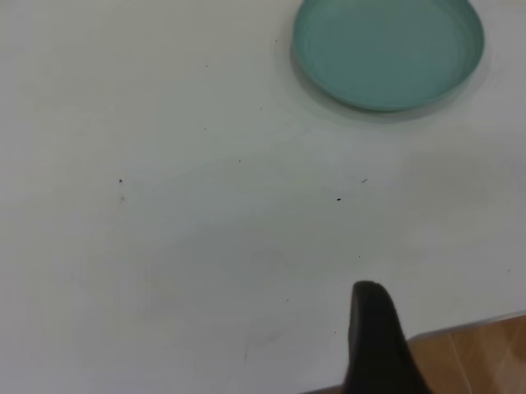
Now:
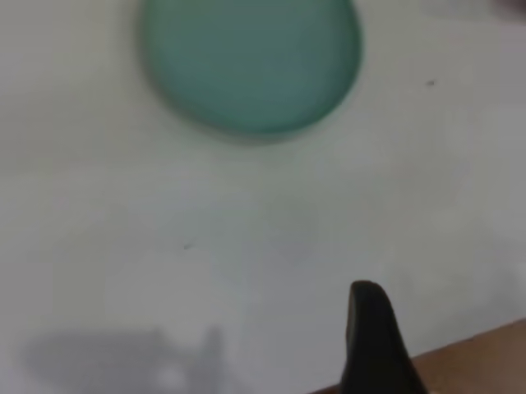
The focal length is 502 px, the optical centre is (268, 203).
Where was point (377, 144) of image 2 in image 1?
[508, 110]
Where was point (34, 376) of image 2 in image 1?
[217, 295]
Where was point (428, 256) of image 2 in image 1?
out of view
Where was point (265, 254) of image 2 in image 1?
[405, 205]
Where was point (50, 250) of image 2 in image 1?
[228, 204]
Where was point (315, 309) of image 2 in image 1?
[459, 251]
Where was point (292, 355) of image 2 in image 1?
[439, 291]
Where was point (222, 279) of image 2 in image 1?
[366, 225]
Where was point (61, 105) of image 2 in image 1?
[234, 104]
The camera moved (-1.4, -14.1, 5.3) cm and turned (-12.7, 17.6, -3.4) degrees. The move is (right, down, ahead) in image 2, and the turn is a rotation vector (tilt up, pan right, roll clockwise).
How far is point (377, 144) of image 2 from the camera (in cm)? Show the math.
Match in image 1: (508, 110)
Lens distortion: small
With the camera's turn undone = (508, 110) rotated by (12.7, -17.6, 3.4) degrees = (355, 12)
Parallax in y = 12 - 144 = -132 px
Pixels from centre = 12 - 203 = -191 px
Depth = (focal length × move down - pixels from centre × move ahead) / parallax = (502 × (-14.1) - (-191) × 5.3) / (-132) = (-7078.2 - (-1012.3)) / (-132) = -6065.9 / (-132) = 46.0 cm
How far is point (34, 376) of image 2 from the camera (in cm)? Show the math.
Match in image 1: (217, 295)
Lens distortion: small
With the camera's turn undone = (217, 295) rotated by (12.7, -17.6, 3.4) degrees = (50, 177)
Parallax in y = 177 - 376 = -199 px
Pixels from centre = 177 - 203 = -26 px
Depth = (focal length × move down - pixels from centre × move ahead) / parallax = (502 × (-14.1) - (-26) × 5.3) / (-199) = (-7078.2 - (-137.8)) / (-199) = -6940.4 / (-199) = 34.9 cm
